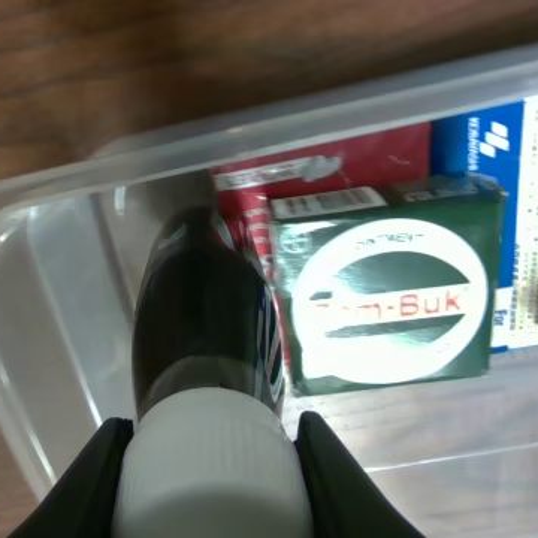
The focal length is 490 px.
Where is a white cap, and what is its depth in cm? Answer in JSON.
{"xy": [212, 478], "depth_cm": 6.8}
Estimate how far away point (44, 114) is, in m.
0.182
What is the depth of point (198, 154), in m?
0.186
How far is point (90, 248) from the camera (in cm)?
20.5
